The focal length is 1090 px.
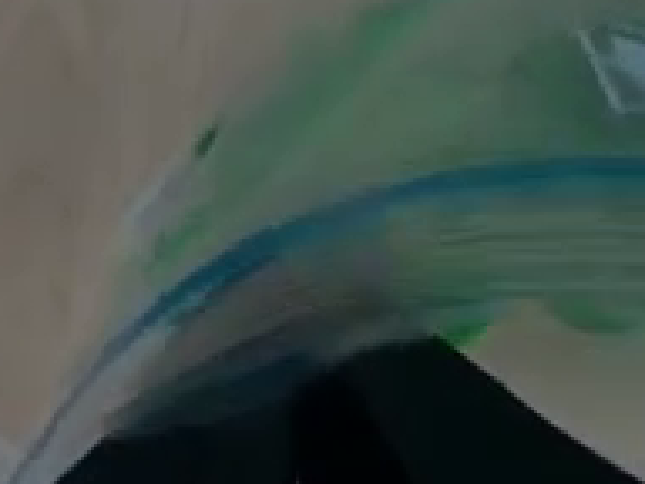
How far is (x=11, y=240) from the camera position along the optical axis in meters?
0.22

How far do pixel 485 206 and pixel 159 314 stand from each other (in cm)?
6.8

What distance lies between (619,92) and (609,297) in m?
0.04

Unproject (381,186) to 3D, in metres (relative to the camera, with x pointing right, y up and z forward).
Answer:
(0.011, 0.011, 0.216)

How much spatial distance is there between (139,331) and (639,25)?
0.11 meters

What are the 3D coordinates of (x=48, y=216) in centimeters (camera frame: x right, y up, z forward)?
(-5.6, 0.5, 22.0)

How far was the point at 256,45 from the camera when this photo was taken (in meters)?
0.21

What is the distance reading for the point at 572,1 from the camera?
0.21 metres

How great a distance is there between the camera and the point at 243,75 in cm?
21.2

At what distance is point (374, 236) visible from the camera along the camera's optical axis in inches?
8.57

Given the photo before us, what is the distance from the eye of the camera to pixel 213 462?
0.07 m

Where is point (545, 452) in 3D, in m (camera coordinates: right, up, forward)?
(0.013, -0.012, 0.068)

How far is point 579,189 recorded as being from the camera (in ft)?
0.70

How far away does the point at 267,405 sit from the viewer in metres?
0.07

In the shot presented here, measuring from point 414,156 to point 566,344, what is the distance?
0.149 feet

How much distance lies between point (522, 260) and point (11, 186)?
10.2 cm

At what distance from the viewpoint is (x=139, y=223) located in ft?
0.72
